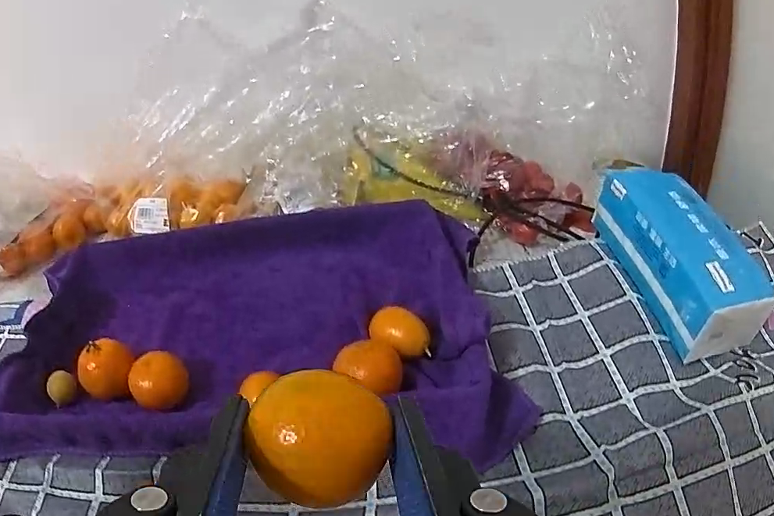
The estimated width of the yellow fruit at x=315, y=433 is 3.2 centimeters.
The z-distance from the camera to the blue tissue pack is 23.1 centimeters.
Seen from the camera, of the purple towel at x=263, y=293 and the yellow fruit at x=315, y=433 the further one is the purple towel.
